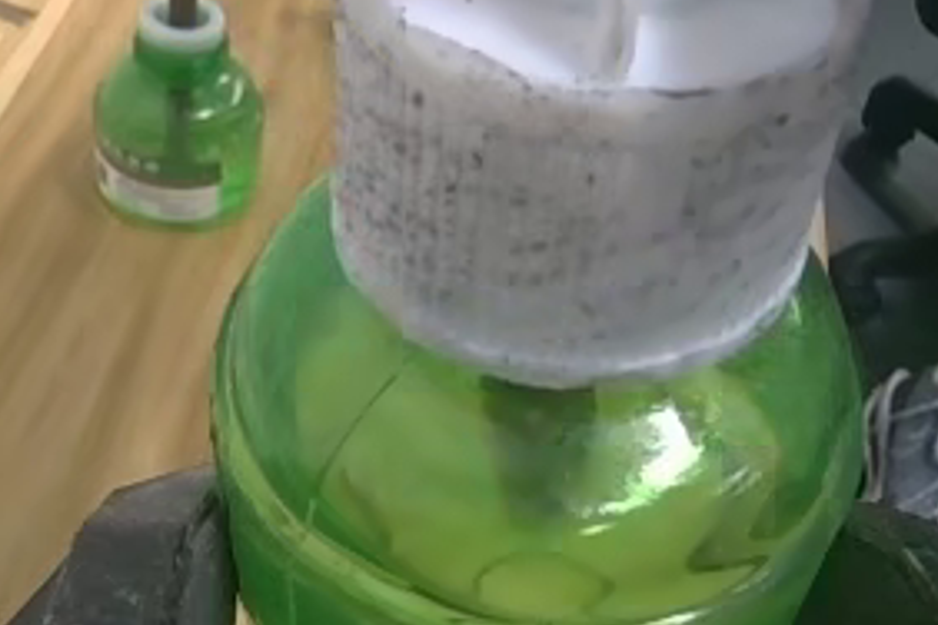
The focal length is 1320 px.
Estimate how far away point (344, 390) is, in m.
0.076
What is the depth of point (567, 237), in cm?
6.2
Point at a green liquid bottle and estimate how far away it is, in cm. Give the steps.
Position in the image: (510, 586)
Opposite edges: (220, 465), (819, 555)
Apparent span = sqrt((819 - 220)**2 + (555 - 465)**2) = 606 px
Actual span ~ 3.8 cm
Depth = focal length * actual span / apparent span = 1320 * 3.8 / 606 = 8.3 cm
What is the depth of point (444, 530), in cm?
7.6
